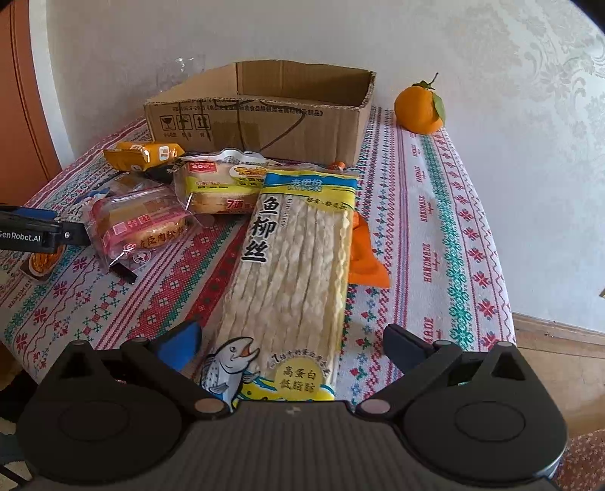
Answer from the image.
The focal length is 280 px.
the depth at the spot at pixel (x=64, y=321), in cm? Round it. Roughly 15 centimeters.
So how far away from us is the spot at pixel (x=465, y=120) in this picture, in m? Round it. Roughly 0.41 meters.
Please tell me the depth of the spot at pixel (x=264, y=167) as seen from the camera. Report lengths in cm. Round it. Somewhere near 24 centimeters.
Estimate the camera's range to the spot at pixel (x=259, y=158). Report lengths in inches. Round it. Close to 10 inches.
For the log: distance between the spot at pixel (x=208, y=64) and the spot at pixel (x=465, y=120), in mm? Best guess: 523 millimeters.
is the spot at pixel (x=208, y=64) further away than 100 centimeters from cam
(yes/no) no
